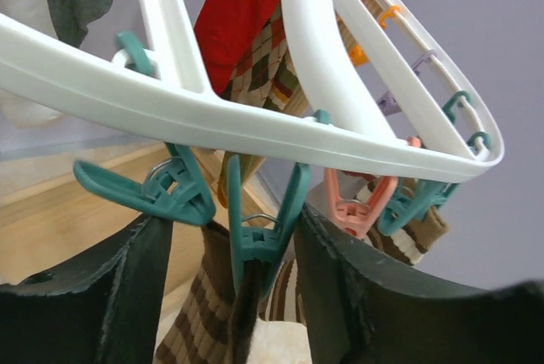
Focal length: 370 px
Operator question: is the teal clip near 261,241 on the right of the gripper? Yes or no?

Yes

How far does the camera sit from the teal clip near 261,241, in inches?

Around 4.9 inches

